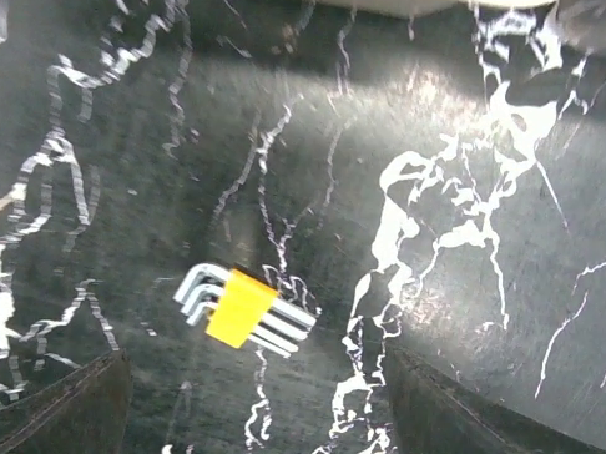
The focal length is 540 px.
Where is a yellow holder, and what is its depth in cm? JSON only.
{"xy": [246, 299], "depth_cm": 23.9}
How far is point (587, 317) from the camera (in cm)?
23.9
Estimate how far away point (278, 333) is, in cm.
24.8
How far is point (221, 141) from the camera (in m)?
0.228
